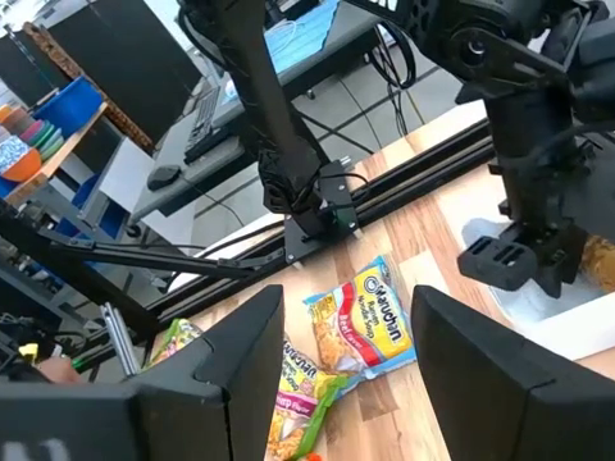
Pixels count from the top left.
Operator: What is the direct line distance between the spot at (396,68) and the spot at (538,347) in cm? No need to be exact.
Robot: About 159 centimetres
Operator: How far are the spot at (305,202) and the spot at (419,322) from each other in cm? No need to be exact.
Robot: About 52 centimetres
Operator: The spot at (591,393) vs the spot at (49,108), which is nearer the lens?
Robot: The spot at (591,393)
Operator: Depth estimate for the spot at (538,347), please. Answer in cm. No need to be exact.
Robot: About 7 centimetres
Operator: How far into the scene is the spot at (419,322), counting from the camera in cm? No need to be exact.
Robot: About 10 centimetres
